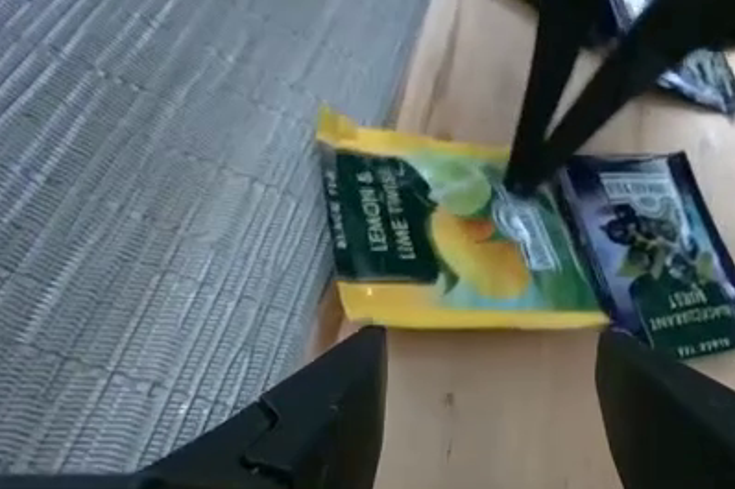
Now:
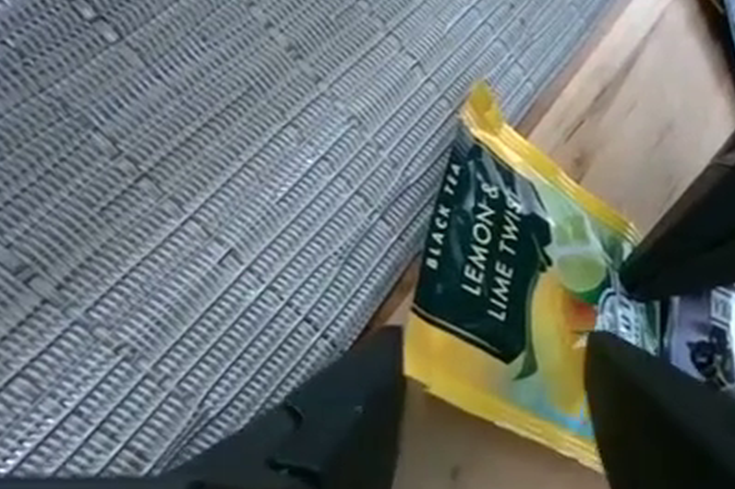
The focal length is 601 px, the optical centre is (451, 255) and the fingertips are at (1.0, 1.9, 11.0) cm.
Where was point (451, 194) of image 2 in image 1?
[336, 194]
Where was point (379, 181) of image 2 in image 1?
[285, 207]
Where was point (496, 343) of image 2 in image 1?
[415, 275]
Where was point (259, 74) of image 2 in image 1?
[170, 177]
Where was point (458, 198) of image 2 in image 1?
[343, 194]
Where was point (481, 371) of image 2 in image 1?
[414, 299]
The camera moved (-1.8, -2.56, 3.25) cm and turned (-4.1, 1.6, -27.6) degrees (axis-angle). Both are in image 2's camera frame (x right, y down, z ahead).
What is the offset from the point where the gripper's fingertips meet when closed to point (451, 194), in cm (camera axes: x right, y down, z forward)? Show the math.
In image 1: (336, 194)
Lens distortion: small
Corrected for the turn = (336, 194) rotated by (4.1, -1.6, 27.6) degrees = (370, 100)
Shift in y = 100 - 194 = -94 px
Pixels from centre = 100 - 255 = -155 px
Depth = (focal length * move down - pixels from centre * move ahead) / shift = (601 * (-2.56) - (-155) * 3.25) / (-94) = (-1538.56 - (-503.75)) / (-94) = -1034.81 / (-94) = 11.0 cm
Right of the camera = (x - centre x) * depth / focal length = (451 - 451) * 11.0 / 601 = 0.0 cm
Down from the camera = (y - centre y) * depth / focal length = (194 - 255) * 11.0 / 601 = -1.1 cm
From the fingertips = (right, down, depth) - fingertips = (0.0, -1.1, 11.0) - (1.0, 1.9, 11.0) = (-1.0, -3.0, 0.0) cm
If I closed now, would that point be between the fingertips? no
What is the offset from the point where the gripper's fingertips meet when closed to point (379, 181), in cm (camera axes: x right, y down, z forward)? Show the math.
In image 1: (285, 207)
Lens distortion: small
Corrected for the turn = (285, 207) rotated by (4.1, -1.6, 27.6) degrees = (318, 87)
Shift in y = 87 - 181 = -94 px
Pixels from centre = 87 - 255 = -168 px
Depth = (focal length * move down - pixels from centre * move ahead) / shift = (601 * (-2.56) - (-168) * 3.25) / (-94) = (-1538.56 - (-546)) / (-94) = -992.56 / (-94) = 10.6 cm
Right of the camera = (x - centre x) * depth / focal length = (379 - 451) * 10.6 / 601 = -1.3 cm
Down from the camera = (y - centre y) * depth / focal length = (181 - 255) * 10.6 / 601 = -1.3 cm
From the fingertips = (right, down, depth) - fingertips = (-1.3, -1.3, 10.6) - (1.0, 1.9, 11.0) = (-2.3, -3.2, -0.4) cm
If I closed now, would that point be between the fingertips? no
